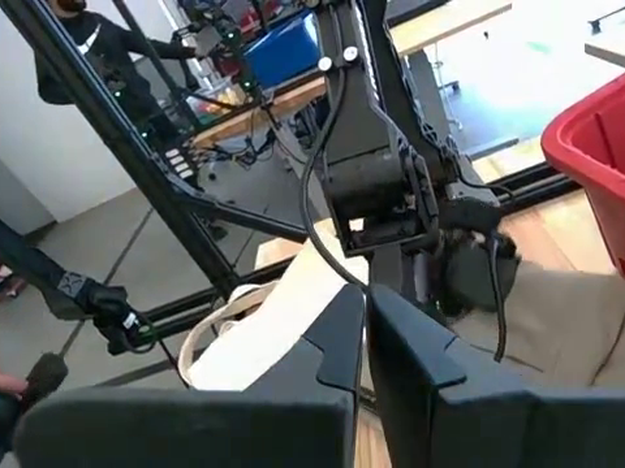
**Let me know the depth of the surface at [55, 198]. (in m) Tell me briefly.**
4.54 m.

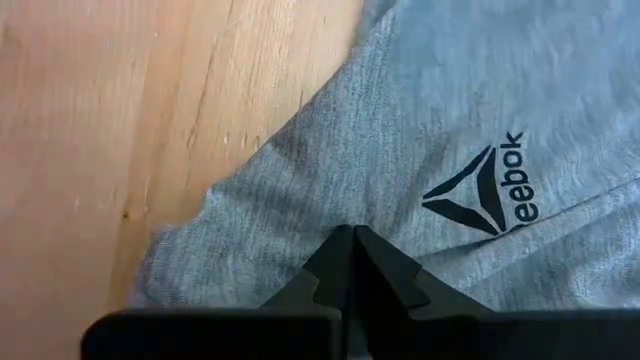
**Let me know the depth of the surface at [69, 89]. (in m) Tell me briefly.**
0.10 m.

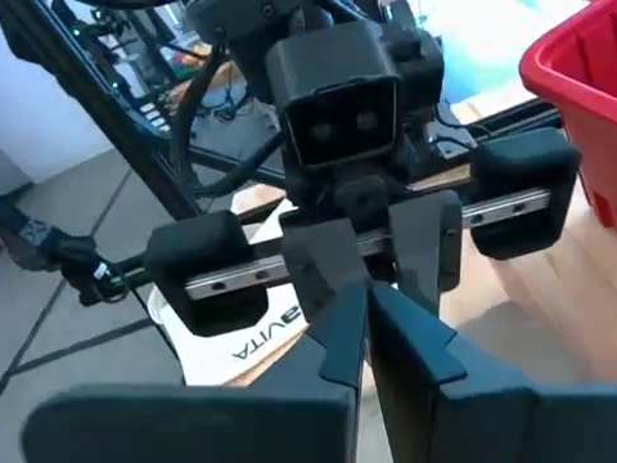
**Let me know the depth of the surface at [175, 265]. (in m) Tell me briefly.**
0.18 m.

